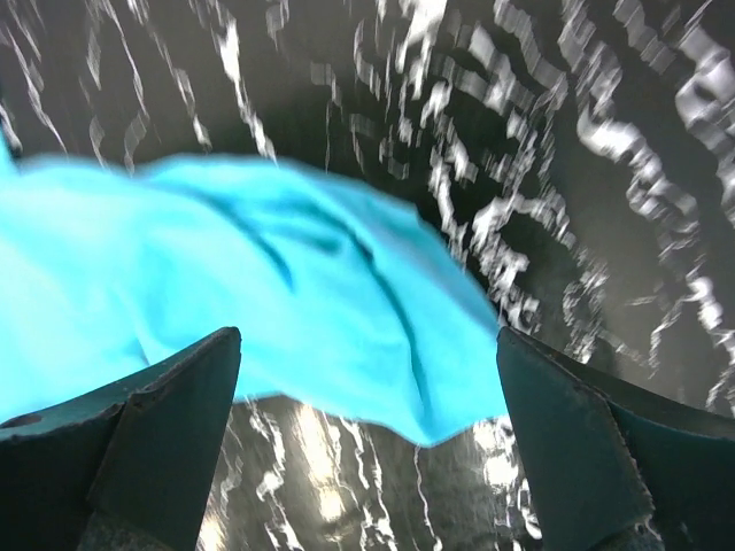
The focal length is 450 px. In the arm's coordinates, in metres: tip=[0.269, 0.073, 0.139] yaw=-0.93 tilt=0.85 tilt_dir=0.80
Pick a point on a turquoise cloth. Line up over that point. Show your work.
Turquoise cloth: at (363, 324)
Going straight down, the gripper lands at: (404, 308)
Gap right in the picture ≈ -0.024 m
Gap up in the picture ≈ -0.010 m
Picture right, in the arm's axes = (cos(yaw), sin(yaw)) = (cos(-0.93), sin(-0.93)) = (0.598, -0.802)
Picture up, in the arm's axes = (-sin(yaw), cos(yaw)) = (0.802, 0.598)
Move = gap right * picture right + gap up * picture up = -0.024 * (0.598, -0.802) + (-0.010) * (0.802, 0.598) = (-0.022, 0.013) m
Goal = tip + move = (0.269, 0.073) + (-0.022, 0.013) = (0.247, 0.086) m
Length of the move = sqrt((-0.022)^2 + 0.013^2) = 0.026 m
Lined up before moving (within 0.02 m)? 0.026 >= 0.02, so no
